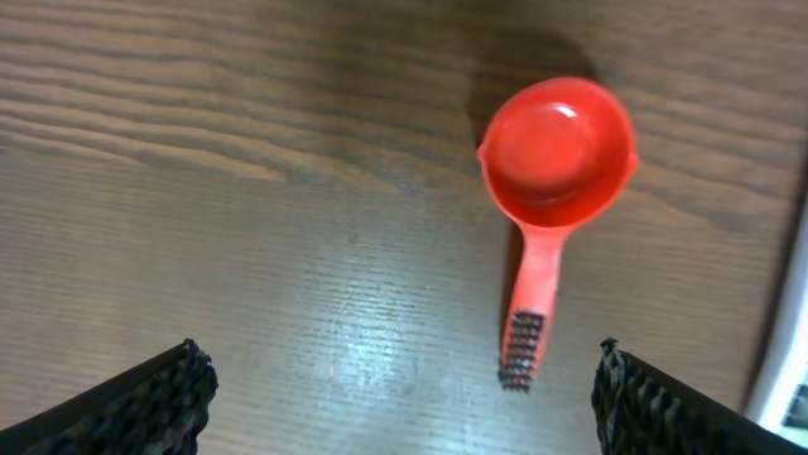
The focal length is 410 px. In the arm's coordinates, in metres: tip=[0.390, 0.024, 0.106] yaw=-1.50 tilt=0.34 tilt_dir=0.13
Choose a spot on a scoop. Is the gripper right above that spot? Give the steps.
Scoop: at (557, 153)
Where the gripper would land: (410, 266)
Offset right in the image: about 0.071 m
Offset up in the image: about 0.058 m
Image right, in the arm's axes = (cos(yaw), sin(yaw)) = (cos(-1.50), sin(-1.50)) = (0.071, -0.997)
Image up, in the arm's axes = (-sin(yaw), cos(yaw)) = (0.997, 0.071)
Move = offset right * image right + offset up * image up = 0.071 * (0.071, -0.997) + 0.058 * (0.997, 0.071) = (0.063, -0.067) m
Target = tip + move = (0.390, 0.024) + (0.063, -0.067) = (0.453, -0.043) m
Distance to move = sqrt(0.063^2 + (-0.067)^2) = 0.092 m
Lined up (within 0.02 m)? 0.092 >= 0.02, so no
